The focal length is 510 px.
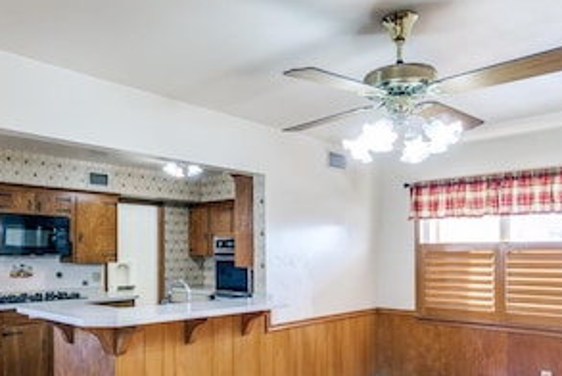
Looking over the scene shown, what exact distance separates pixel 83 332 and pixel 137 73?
5.85ft

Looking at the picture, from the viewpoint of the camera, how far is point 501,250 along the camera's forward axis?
5.11 metres

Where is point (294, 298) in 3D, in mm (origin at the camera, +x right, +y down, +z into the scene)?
(98, 1027, 4681)

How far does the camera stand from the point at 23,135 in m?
2.84

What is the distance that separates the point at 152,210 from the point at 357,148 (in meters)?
4.30

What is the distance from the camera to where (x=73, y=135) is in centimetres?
307

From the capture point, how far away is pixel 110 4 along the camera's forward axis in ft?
7.70

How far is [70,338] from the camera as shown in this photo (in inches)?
134

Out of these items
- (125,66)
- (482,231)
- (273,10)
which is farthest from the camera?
(482,231)

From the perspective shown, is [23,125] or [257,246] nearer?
[23,125]

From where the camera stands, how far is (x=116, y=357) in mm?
3089

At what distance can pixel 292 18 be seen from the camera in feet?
8.43

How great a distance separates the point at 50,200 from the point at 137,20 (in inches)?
137

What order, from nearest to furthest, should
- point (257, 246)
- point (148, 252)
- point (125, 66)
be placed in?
point (125, 66), point (257, 246), point (148, 252)

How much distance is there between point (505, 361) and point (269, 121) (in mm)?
3135

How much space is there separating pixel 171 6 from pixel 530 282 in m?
4.11

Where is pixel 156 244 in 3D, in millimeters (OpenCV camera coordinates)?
(-1654, 747, 6475)

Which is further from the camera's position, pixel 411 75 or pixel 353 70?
pixel 353 70

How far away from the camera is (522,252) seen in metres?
5.00

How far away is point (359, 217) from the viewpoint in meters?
5.64

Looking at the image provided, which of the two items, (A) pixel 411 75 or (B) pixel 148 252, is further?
(B) pixel 148 252

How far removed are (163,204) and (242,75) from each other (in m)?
3.62

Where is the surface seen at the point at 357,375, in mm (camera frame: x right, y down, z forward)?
(784, 1998, 5398)
